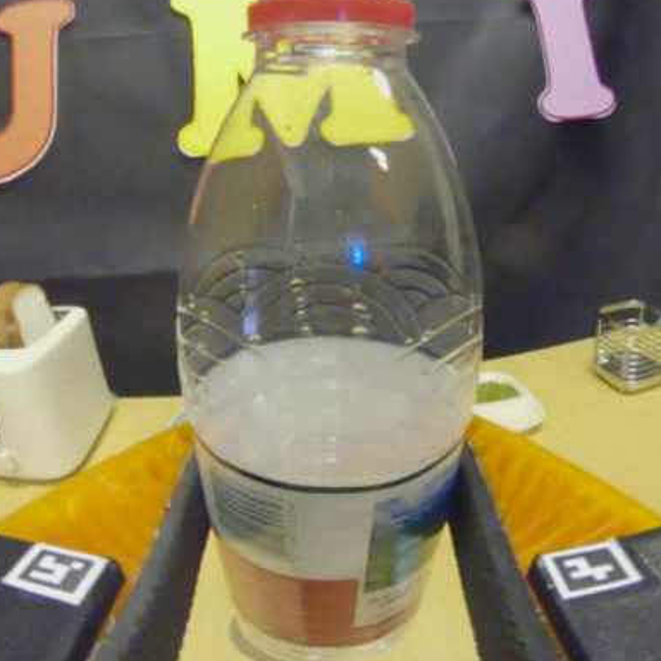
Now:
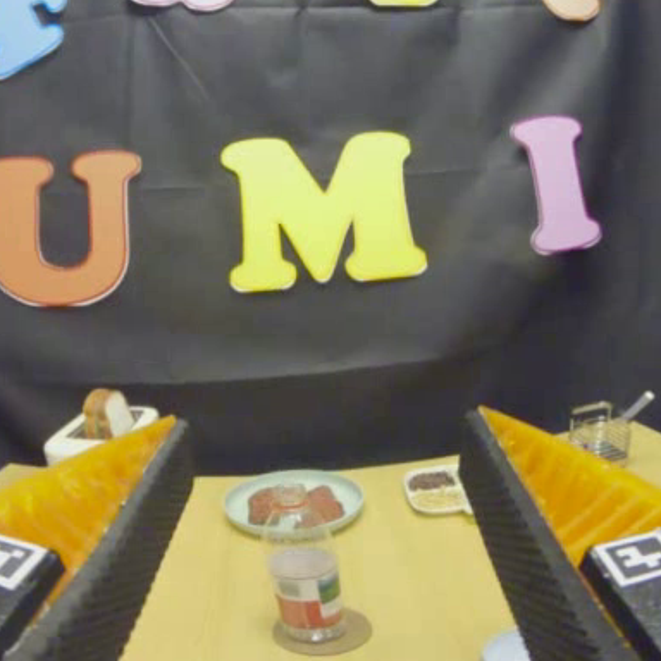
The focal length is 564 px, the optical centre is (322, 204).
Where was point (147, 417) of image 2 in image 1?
[71, 319]
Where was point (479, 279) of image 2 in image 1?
[478, 147]
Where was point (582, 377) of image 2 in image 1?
[594, 270]
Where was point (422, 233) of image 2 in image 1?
[410, 91]
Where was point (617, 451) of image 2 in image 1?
[651, 365]
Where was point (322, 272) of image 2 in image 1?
[292, 135]
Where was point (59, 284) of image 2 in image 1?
out of view
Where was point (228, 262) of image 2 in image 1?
[175, 121]
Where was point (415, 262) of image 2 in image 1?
[401, 126]
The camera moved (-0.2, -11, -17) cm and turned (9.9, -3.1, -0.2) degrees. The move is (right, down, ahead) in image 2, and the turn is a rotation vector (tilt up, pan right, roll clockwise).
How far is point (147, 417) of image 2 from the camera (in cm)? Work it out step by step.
Match in image 1: (71, 319)
Lens distortion: too large to triangulate
Depth ≈ 75.7 cm
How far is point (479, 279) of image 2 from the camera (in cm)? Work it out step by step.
Match in image 1: (478, 147)
Lens distortion: too large to triangulate
Depth ≈ 100.1 cm
